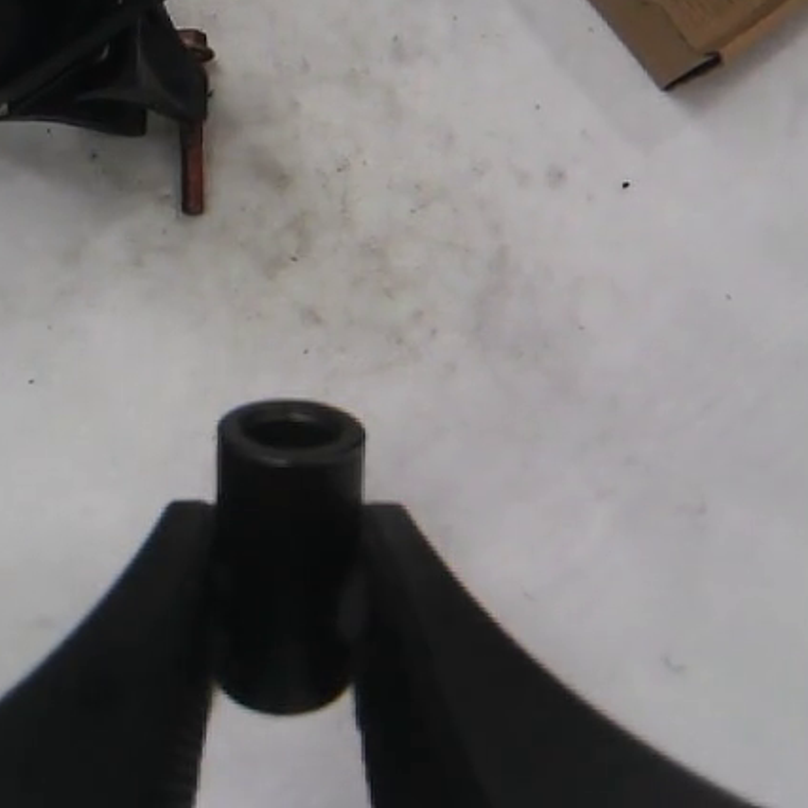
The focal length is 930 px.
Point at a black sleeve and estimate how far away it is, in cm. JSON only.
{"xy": [286, 468], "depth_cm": 10.3}
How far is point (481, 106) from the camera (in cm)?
40.5
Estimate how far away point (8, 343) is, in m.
0.370
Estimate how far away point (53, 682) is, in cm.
7.6
